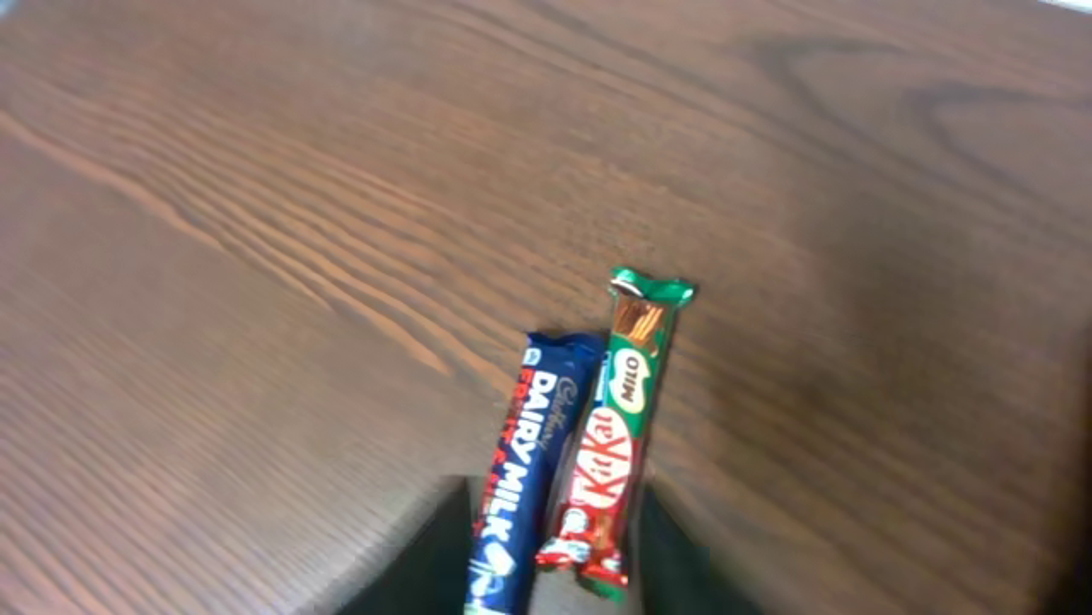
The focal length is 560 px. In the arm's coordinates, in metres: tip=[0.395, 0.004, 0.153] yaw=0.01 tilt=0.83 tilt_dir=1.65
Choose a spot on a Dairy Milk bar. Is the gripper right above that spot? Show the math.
Dairy Milk bar: pixel (524, 470)
Where the gripper would land: (573, 517)
Error right in the picture ≈ -0.021 m
Error up in the picture ≈ 0.019 m
Picture right, in the arm's axes = (cos(yaw), sin(yaw)) = (cos(0.01), sin(0.01)) = (1.000, 0.010)
Picture up, in the arm's axes = (-sin(yaw), cos(yaw)) = (-0.010, 1.000)
Move = error right × picture right + error up × picture up = -0.021 × (1.000, 0.010) + 0.019 × (-0.010, 1.000) = (-0.021, 0.019) m
New position = tip + move = (0.395, 0.004) + (-0.021, 0.019) = (0.374, 0.023) m
Length of the move = √((-0.021)² + 0.019²) = 0.028 m
Lined up (within 0.02 m)? 0.028 ≥ 0.02, so no
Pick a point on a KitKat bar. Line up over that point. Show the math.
KitKat bar: pixel (616, 434)
Where the gripper would land: (573, 517)
Error right in the picture ≈ 0.018 m
Error up in the picture ≈ 0.034 m
Picture right, in the arm's axes = (cos(yaw), sin(yaw)) = (cos(0.01), sin(0.01)) = (1.000, 0.010)
Picture up, in the arm's axes = (-sin(yaw), cos(yaw)) = (-0.010, 1.000)
Move = error right × picture right + error up × picture up = 0.018 × (1.000, 0.010) + 0.034 × (-0.010, 1.000) = (0.018, 0.034) m
New position = tip + move = (0.395, 0.004) + (0.018, 0.034) = (0.413, 0.038) m
Length of the move = √(0.018² + 0.034²) = 0.038 m
Already lined up (within 0.02 m)? 0.038 ≥ 0.02, so no
